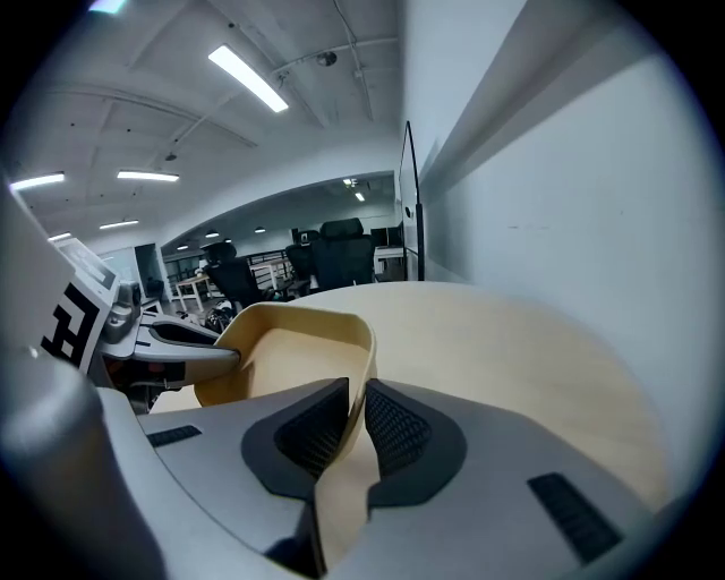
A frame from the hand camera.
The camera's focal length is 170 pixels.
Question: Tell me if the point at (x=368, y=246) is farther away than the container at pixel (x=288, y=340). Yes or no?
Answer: Yes

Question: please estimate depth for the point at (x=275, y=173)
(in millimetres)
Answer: Roughly 2690 millimetres.

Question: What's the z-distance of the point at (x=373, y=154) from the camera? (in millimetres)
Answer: 2450 millimetres, roughly.

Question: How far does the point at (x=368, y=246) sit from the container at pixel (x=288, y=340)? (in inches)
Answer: The distance is about 47.4 inches.

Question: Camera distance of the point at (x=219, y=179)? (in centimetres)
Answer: That's 275.3 centimetres.

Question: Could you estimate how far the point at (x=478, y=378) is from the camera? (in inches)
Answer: Roughly 9.0 inches from the viewpoint.

